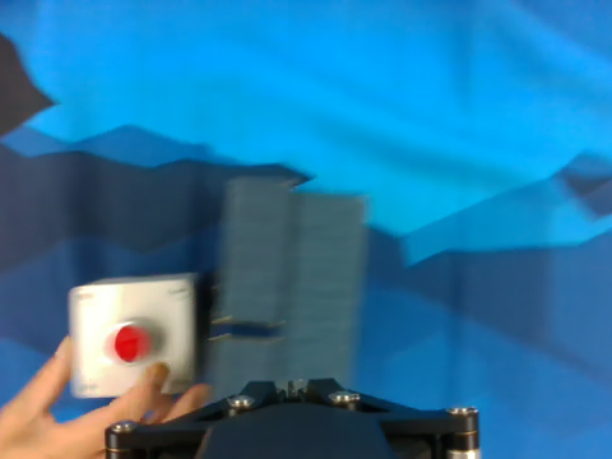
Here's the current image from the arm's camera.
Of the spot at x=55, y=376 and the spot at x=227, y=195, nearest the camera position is the spot at x=55, y=376.
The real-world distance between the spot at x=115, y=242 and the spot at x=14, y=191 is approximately nine centimetres.
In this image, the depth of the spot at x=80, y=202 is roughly forty-five centimetres.
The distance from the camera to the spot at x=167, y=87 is forty-four centimetres.
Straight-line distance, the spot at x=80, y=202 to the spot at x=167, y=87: eleven centimetres.
